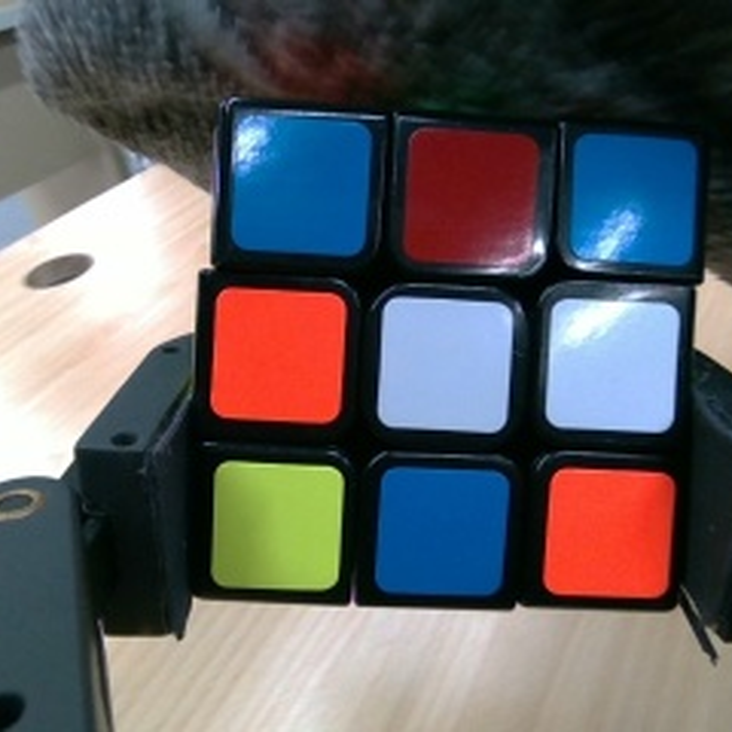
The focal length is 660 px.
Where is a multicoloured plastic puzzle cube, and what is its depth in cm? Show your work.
Position in the image: (443, 349)
Opposite edges: (196, 346), (689, 377)
Size in pixels = √((689 - 196)² + (377 - 346)²) = 494 px
Actual size ≈ 6.3 cm
Depth = focal length · actual size / size in pixels = 660 · 6.3 / 494 = 8.4 cm
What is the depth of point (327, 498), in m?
0.084
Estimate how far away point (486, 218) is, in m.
0.082
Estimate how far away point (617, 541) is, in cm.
8.5
